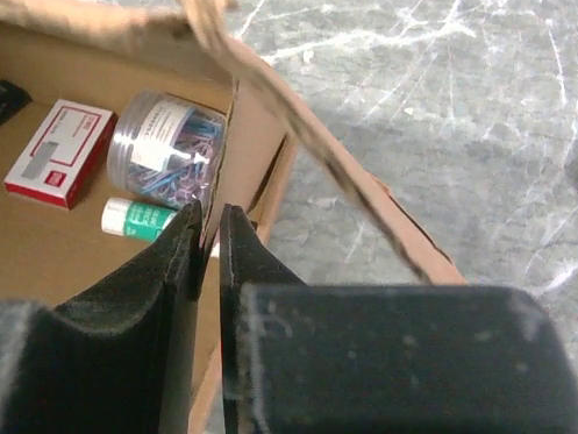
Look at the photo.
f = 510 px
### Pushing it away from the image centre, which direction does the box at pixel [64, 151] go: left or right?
left

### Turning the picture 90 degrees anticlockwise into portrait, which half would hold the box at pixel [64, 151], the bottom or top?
bottom

